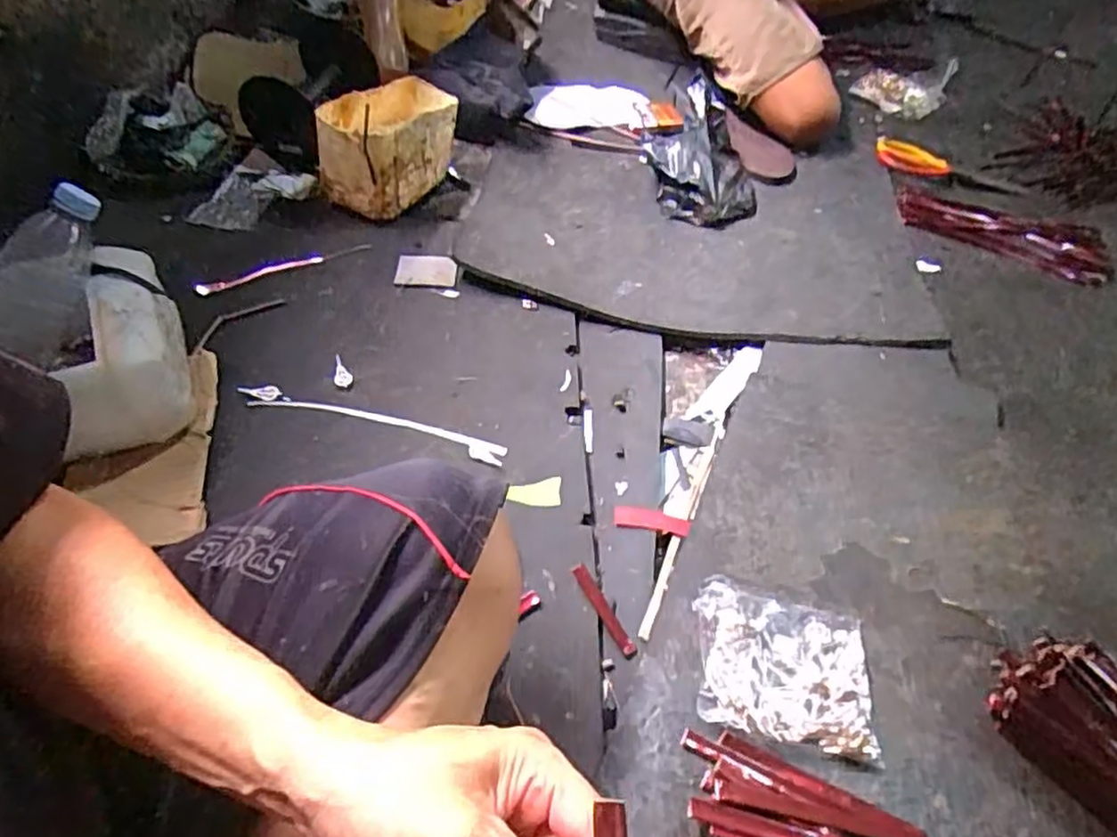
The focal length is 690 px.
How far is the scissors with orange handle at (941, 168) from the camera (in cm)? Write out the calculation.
Edges: (875, 147), (1028, 194)
Real span ≈ 25.1 cm
Span in pixels = √((1028 − 875)² + (194 − 147)²) = 160 px
Depth = focal length × real span / span in pixels = 690 × 25.1 / 160 = 108.2 cm
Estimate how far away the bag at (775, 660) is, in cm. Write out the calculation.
Edges: (708, 578), (882, 768)
Real span ≈ 20.7 cm
Span in pixels = √((882 − 708)² + (768 − 578)²) = 258 px
Depth = focal length × real span / span in pixels = 690 × 20.7 / 258 = 55.4 cm
